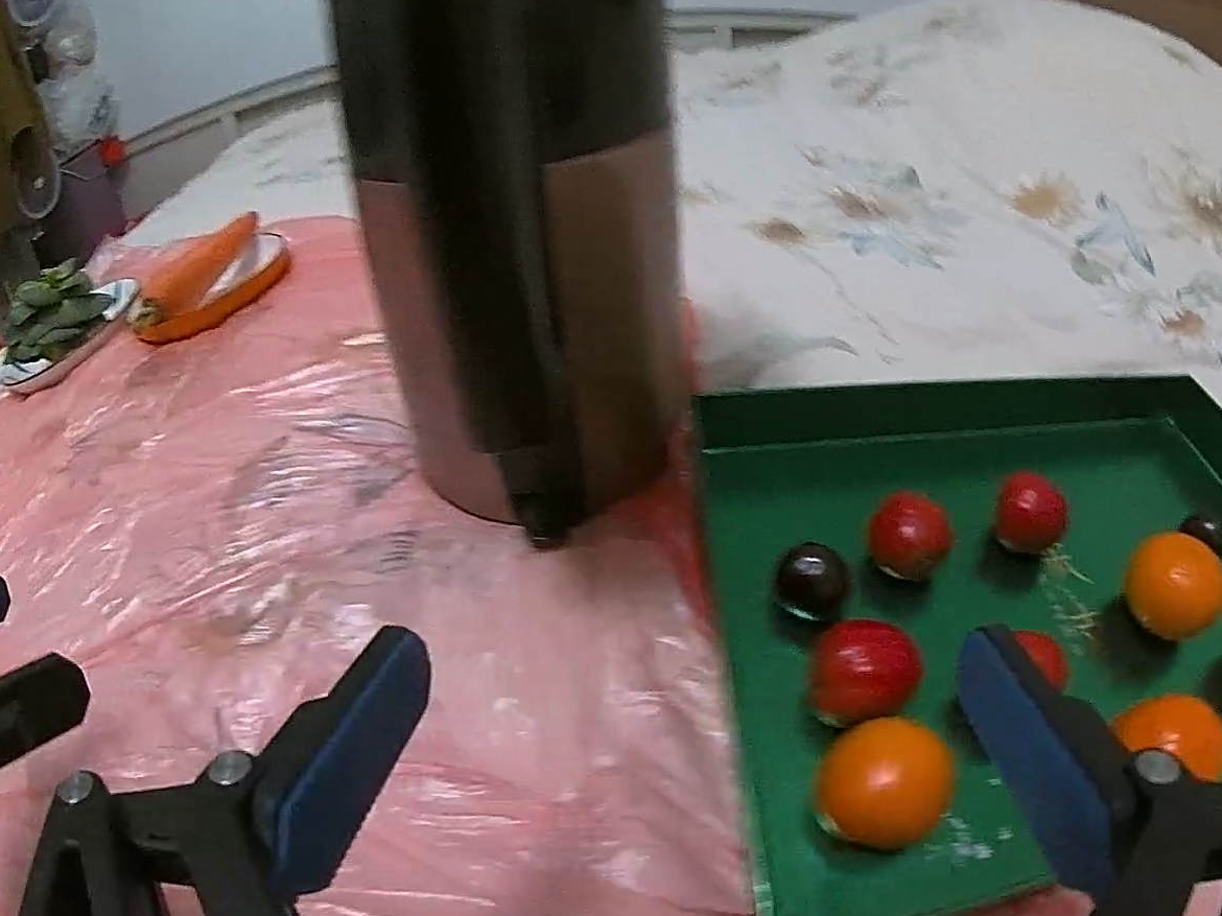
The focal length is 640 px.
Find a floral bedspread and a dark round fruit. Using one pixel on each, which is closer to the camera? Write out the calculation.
Floral bedspread: at (976, 184), depth: about 56.2 cm
Dark round fruit: at (814, 580), depth: about 21.2 cm
Comparison: 21.2 < 56.2
Closer: dark round fruit
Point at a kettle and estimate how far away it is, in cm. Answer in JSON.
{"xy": [506, 94], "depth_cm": 12.3}
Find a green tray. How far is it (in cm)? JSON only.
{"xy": [1138, 452], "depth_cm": 29.1}
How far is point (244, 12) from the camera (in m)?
1.275
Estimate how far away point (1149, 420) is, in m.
0.312
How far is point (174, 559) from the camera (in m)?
0.229
